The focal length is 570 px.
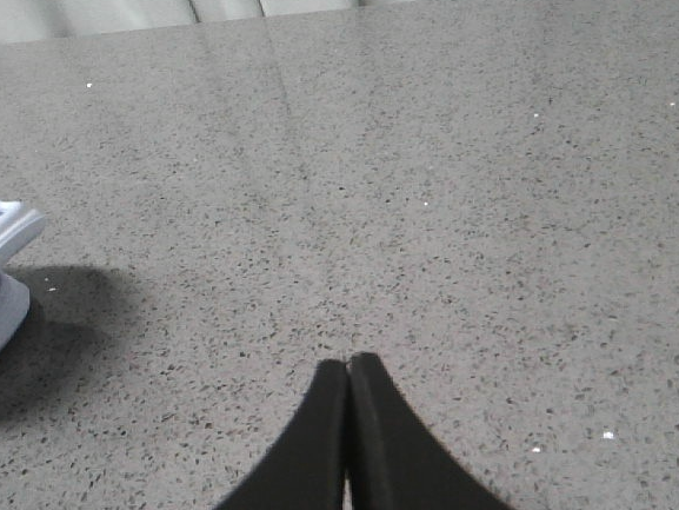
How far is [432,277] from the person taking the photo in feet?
0.84

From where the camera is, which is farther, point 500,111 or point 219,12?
point 219,12

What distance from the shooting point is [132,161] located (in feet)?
1.24

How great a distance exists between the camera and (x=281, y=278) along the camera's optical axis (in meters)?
0.28

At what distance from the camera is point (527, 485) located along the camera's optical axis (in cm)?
18.3

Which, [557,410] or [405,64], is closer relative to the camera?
[557,410]

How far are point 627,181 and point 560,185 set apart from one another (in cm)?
3.1

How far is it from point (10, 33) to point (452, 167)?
0.55m

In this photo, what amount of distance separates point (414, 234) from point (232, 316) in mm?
95

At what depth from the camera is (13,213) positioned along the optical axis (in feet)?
0.77

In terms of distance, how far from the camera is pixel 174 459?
8.41 inches

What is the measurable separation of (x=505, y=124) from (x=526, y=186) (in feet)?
0.20

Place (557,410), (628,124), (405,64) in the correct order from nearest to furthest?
(557,410), (628,124), (405,64)

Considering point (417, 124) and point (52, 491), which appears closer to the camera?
point (52, 491)

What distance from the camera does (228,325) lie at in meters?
0.26

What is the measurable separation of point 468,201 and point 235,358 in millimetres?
138

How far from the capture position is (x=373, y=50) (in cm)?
44.0

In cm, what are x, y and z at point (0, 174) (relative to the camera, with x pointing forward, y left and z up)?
(39.5, 22.8, 5.4)

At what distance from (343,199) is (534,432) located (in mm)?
160

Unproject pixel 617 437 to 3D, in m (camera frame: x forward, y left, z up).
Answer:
(0.189, -0.090, -0.059)

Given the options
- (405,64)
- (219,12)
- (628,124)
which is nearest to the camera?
(628,124)

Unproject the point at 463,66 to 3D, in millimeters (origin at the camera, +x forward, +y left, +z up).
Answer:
(396, -85, 130)

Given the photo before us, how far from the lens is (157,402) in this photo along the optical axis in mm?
234
